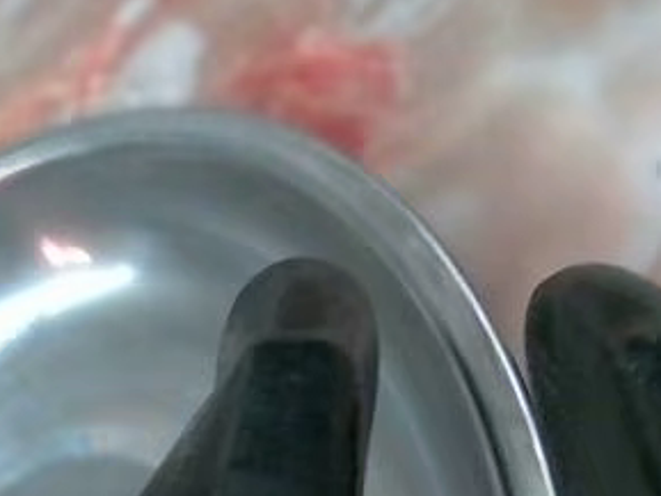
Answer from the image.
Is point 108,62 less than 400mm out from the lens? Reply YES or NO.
YES
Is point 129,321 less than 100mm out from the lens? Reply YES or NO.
NO
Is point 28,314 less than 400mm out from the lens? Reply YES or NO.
YES
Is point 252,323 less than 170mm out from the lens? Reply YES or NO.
YES
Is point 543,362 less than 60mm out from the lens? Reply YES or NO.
NO
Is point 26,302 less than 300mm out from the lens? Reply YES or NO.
YES
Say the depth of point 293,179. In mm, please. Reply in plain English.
The camera is separated from point 293,179 by 152mm.
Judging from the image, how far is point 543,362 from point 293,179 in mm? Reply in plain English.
From point 543,362 to point 293,179 it is 64mm.
